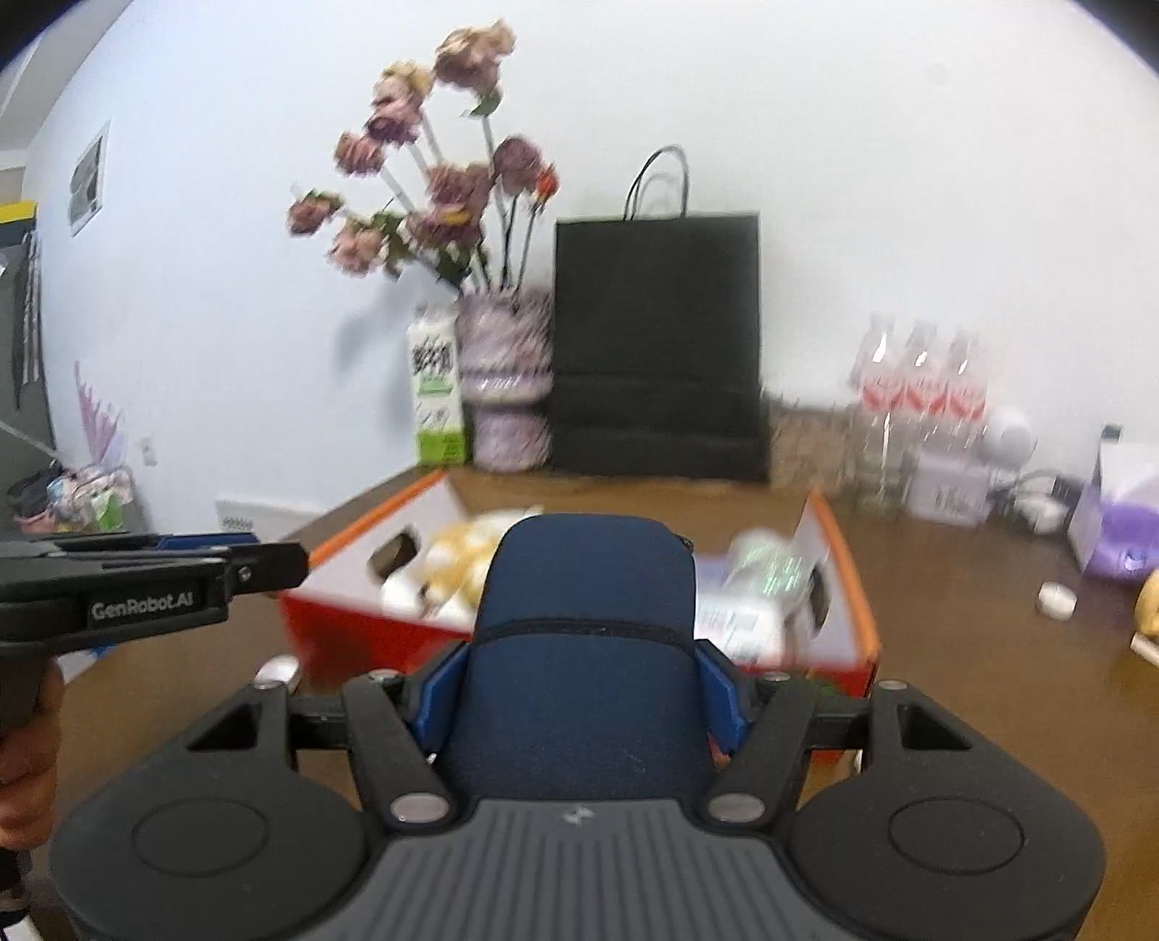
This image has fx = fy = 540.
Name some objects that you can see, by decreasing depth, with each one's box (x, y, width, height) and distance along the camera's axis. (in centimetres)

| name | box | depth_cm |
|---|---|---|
| clear plastic bottle | [850, 314, 47, 78] | 57.2 |
| dried pink flower | [288, 192, 55, 43] | 57.2 |
| clear plastic bottle | [900, 321, 47, 140] | 55.9 |
| clear plastic bottle | [851, 324, 54, 188] | 54.9 |
| dried pink flower | [329, 219, 55, 58] | 54.8 |
| clear plastic bottle | [938, 330, 51, 122] | 53.8 |
| dried pink flower | [406, 207, 76, 42] | 52.6 |
| dried pink flower | [334, 132, 50, 44] | 51.7 |
| dried pink flower | [427, 163, 65, 53] | 50.0 |
| dried pink flower | [493, 136, 50, 59] | 49.3 |
| dried pink flower | [374, 61, 60, 45] | 44.8 |
| dried pink flower | [366, 98, 56, 47] | 43.6 |
| yellow white plush toy | [382, 507, 160, 121] | 36.6 |

